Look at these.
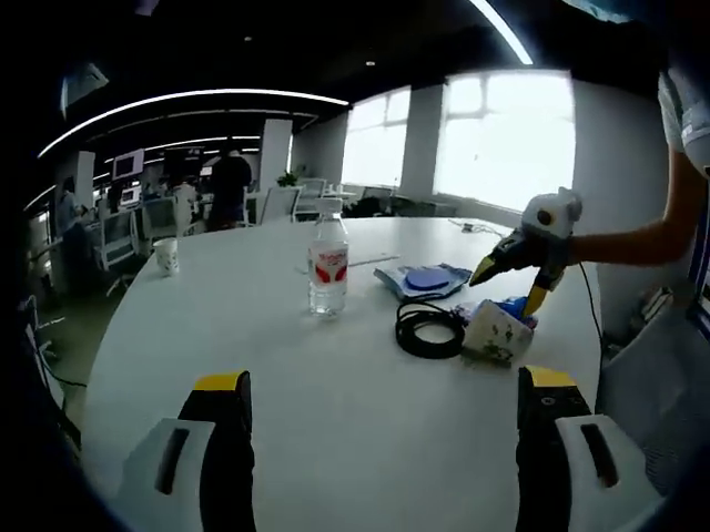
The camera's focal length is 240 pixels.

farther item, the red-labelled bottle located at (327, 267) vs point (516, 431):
red-labelled bottle located at (327, 267)
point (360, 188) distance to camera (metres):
3.98
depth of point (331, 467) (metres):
0.14
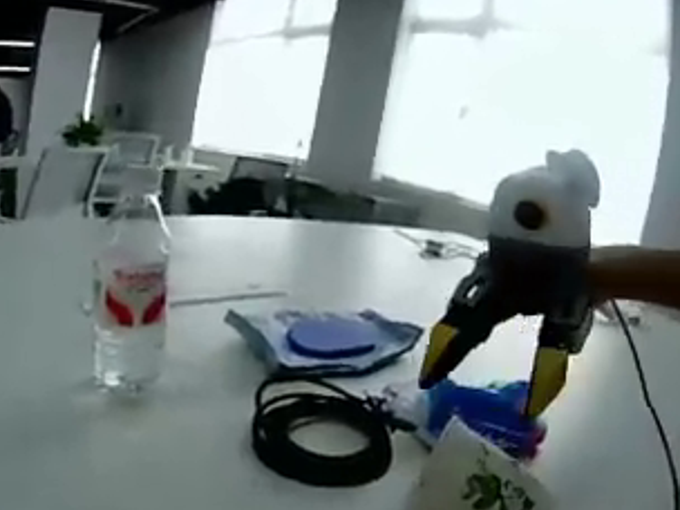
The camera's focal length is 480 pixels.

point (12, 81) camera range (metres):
4.81
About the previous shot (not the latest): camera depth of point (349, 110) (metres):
4.07
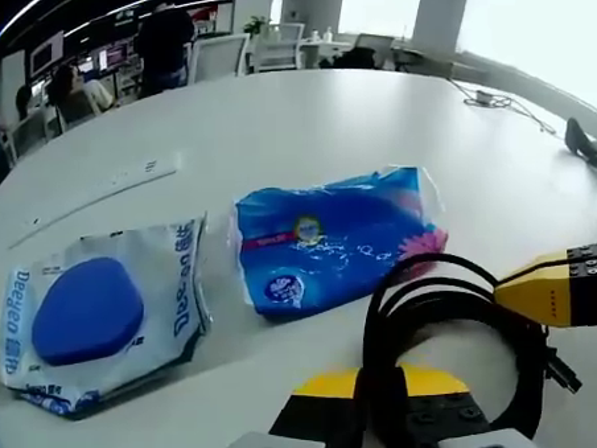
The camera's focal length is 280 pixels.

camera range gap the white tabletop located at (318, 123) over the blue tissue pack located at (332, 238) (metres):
0.21
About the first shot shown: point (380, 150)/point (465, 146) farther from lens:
point (380, 150)
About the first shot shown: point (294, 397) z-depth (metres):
0.21
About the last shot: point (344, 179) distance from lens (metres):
0.26
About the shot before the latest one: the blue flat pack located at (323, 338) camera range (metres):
0.50
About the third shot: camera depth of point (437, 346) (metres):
0.13
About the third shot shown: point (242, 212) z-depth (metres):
0.15
